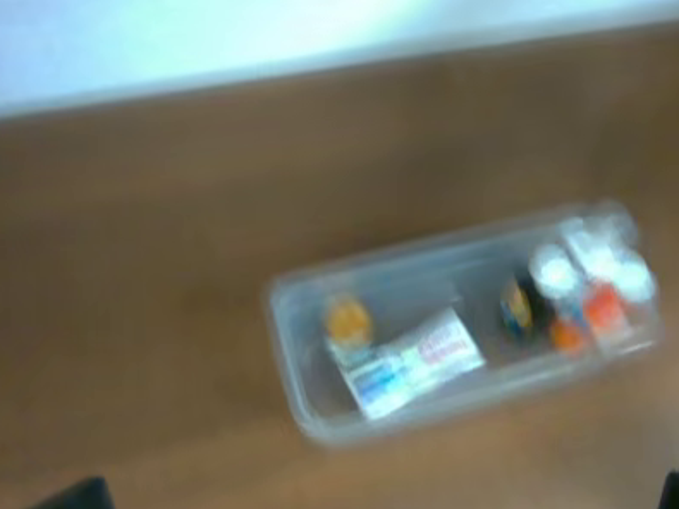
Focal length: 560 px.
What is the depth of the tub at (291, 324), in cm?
51.1
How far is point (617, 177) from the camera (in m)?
0.69
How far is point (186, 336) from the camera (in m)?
0.54
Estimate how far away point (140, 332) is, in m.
0.54
